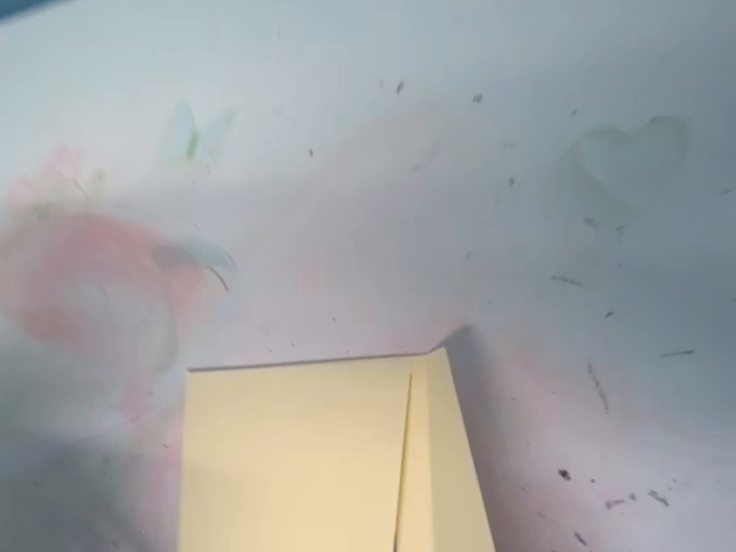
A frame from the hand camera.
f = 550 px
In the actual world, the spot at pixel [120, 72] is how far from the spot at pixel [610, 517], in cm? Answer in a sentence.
In the real scene, the spot at pixel [120, 72] and the spot at pixel [610, 517] are separated by 32 cm, point to point.
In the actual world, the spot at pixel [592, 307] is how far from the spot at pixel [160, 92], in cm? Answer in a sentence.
In the real scene, the spot at pixel [592, 307] and the spot at pixel [160, 92] are separated by 24 cm, point to point.
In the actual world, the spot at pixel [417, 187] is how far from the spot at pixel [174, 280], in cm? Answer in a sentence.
In the real scene, the spot at pixel [417, 187] and the spot at pixel [174, 280] are separated by 12 cm, point to point.
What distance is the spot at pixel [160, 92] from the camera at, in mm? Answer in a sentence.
Measured from the camera, the spot at pixel [160, 92] is 313 mm away.
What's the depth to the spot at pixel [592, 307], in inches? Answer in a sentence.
In this image, the depth of the spot at pixel [592, 307] is roughly 9 in.
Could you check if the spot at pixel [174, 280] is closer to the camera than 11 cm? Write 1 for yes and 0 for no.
0
